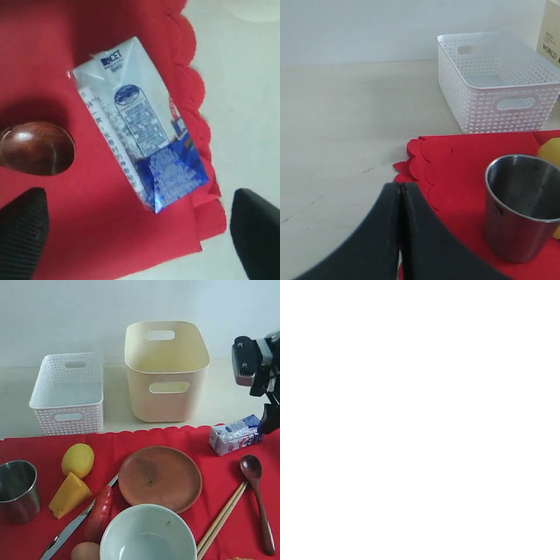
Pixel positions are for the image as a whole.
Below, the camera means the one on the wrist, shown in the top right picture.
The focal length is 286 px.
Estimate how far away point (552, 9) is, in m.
0.527
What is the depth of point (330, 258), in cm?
6.6
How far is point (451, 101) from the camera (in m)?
0.491
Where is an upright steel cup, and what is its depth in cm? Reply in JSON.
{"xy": [529, 207], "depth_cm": 29.7}
